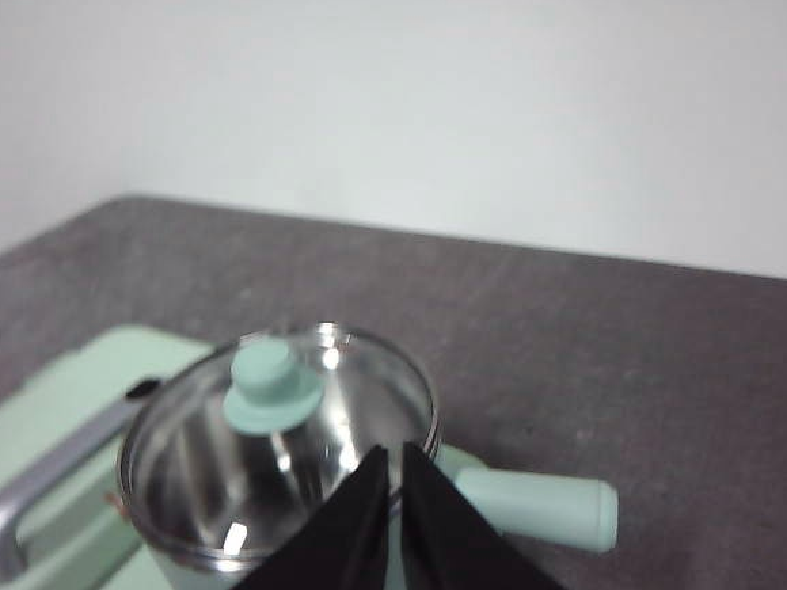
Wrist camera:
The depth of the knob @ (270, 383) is two hundred eighty-two millimetres.
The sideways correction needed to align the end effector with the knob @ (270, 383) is fifty-seven millimetres to the left.
